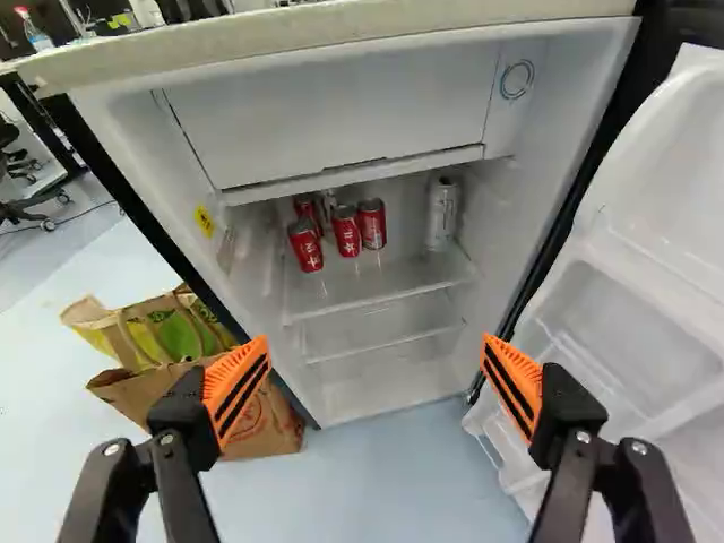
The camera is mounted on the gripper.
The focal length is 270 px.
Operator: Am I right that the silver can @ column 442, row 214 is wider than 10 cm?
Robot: no
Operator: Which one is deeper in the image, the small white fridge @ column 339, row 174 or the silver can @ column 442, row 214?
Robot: the silver can
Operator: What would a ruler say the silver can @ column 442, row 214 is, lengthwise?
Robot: 146 mm
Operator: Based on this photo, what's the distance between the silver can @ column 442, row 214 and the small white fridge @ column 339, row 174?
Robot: 249 mm
